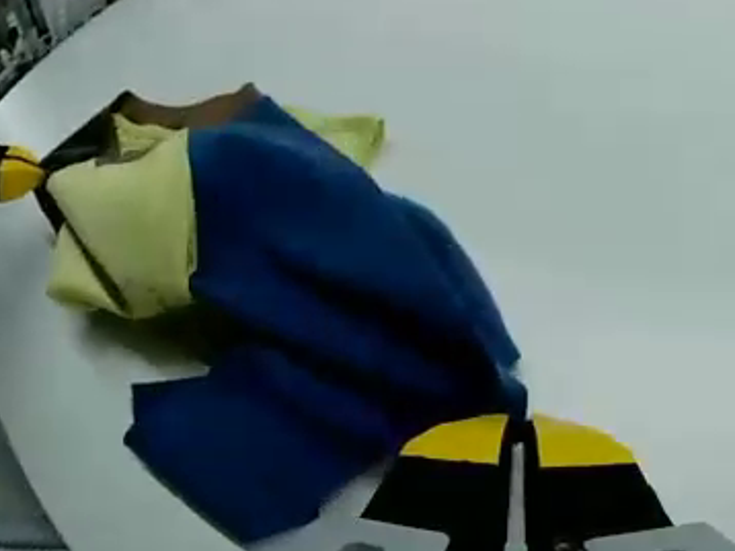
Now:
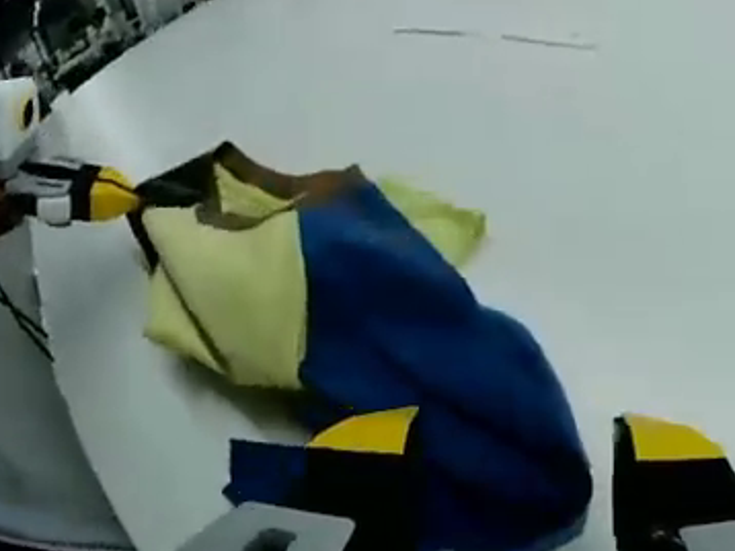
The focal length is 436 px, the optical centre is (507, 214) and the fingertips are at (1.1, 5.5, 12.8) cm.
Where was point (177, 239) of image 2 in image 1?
[76, 185]
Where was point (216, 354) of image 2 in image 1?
[114, 292]
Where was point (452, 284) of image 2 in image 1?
[350, 175]
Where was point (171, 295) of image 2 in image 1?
[72, 246]
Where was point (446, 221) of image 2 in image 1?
[347, 134]
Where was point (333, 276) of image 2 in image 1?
[222, 181]
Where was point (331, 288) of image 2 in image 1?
[220, 193]
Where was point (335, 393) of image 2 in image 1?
[228, 300]
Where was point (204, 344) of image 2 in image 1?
[103, 286]
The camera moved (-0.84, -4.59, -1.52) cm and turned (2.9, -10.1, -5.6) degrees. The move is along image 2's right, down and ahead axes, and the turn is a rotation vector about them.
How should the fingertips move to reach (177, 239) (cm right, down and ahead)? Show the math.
Same point in image 1: (76, 185)
Lens distortion: too large to triangulate
Estimated depth ≈ 19.9 cm
Right of the camera ≈ -19.1 cm
Down from the camera ≈ 1.5 cm
Offset = (right, down, depth) - fingertips = (-19.1, 1.5, 19.9) - (1.1, 5.5, 12.8) = (-20.2, -4.0, 7.1) cm
Would closing now pinch that exact spot? no
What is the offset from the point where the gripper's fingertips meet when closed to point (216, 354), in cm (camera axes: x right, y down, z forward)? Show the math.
Same point in image 1: (114, 292)
Lens distortion: too large to triangulate
Estimated depth ≈ 17.5 cm
Right of the camera ≈ -14.6 cm
Down from the camera ≈ 7.0 cm
Offset = (right, down, depth) - fingertips = (-14.6, 7.0, 17.5) - (1.1, 5.5, 12.8) = (-15.7, 1.5, 4.7) cm
Would closing now pinch that exact spot? no
